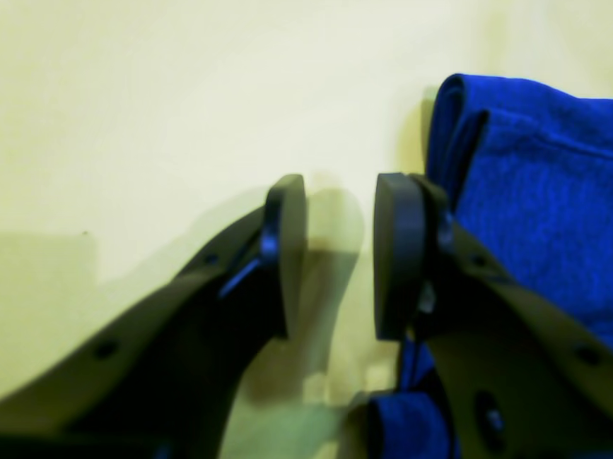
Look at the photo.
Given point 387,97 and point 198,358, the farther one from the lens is point 387,97.
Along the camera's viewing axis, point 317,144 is 0.125 m out.
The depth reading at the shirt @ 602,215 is 0.133 m.
